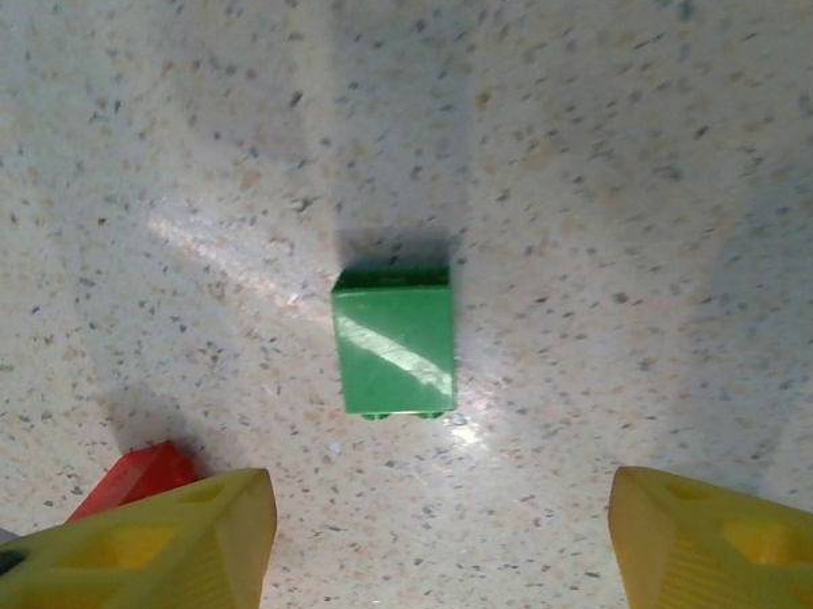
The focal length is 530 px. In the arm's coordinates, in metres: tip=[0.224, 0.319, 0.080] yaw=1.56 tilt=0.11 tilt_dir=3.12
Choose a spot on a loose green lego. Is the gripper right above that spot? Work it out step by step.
Loose green lego: pixel (395, 340)
Where the gripper would land: (440, 358)
Offset right in the image ≈ -0.012 m
Offset up in the image ≈ 0.006 m
Image right, in the arm's axes = (cos(yaw), sin(yaw)) = (cos(1.56), sin(1.56)) = (0.011, 1.000)
Image up, in the arm's axes = (-sin(yaw), cos(yaw)) = (-1.000, 0.011)
Move = offset right × image right + offset up × image up = -0.012 × (0.011, 1.000) + 0.006 × (-1.000, 0.011) = (-0.006, -0.012) m
Goal = tip + move = (0.224, 0.319) + (-0.006, -0.012) = (0.218, 0.307) m
Length of the move = √((-0.006)² + (-0.012)²) = 0.013 m
Lined up (within 0.02 m)? 0.013 < 0.02, so yes
